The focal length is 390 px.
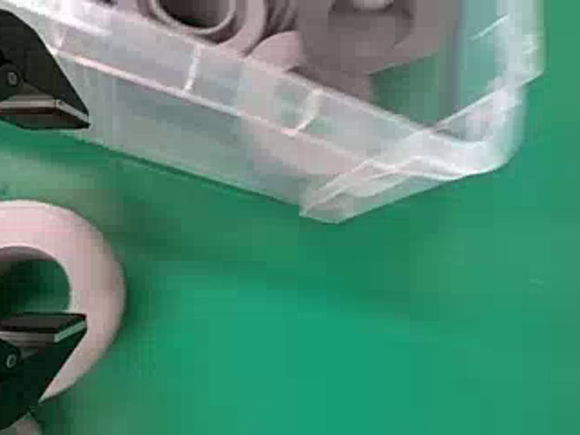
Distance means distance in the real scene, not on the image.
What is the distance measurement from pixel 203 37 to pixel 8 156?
0.146 meters

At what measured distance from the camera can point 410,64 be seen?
0.902 feet

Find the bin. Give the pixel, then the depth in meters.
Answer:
[430,35], 0.236 meters

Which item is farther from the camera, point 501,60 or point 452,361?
point 452,361

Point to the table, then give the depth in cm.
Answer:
(325, 318), 28.8 cm

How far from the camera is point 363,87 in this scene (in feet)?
0.911

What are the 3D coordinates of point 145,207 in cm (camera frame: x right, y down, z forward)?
(-9.8, -0.7, 25.9)

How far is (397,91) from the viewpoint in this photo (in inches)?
11.02

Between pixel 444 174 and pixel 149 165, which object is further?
pixel 149 165

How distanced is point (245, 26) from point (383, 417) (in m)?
0.288

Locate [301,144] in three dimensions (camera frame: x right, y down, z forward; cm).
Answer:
(0.5, -3.7, 19.8)

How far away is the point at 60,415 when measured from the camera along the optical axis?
0.701 feet

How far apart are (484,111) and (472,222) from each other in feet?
0.596

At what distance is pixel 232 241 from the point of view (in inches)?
10.87

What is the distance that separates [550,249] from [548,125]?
0.135m

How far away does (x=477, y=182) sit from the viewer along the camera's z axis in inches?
14.81

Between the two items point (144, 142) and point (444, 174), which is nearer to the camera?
point (444, 174)

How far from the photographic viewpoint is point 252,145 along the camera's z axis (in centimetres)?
21.3

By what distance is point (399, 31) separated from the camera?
0.789 feet
